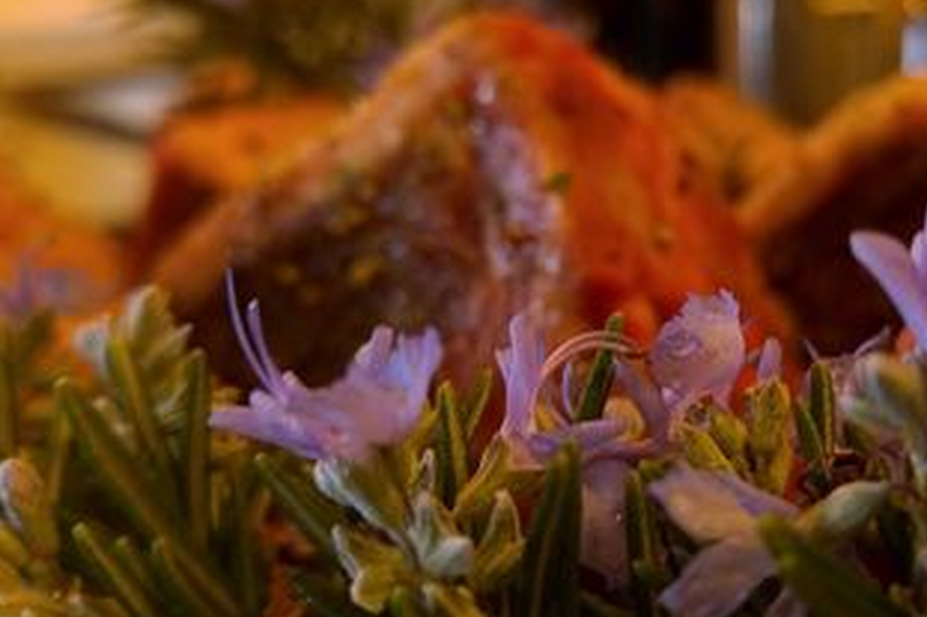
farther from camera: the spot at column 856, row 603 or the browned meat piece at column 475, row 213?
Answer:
browned meat piece at column 475, row 213
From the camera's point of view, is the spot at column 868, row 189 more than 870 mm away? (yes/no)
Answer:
no
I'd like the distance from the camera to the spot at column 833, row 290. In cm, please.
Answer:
34.5
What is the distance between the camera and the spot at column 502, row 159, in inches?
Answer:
11.4
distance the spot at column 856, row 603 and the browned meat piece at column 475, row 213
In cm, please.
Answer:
12.0
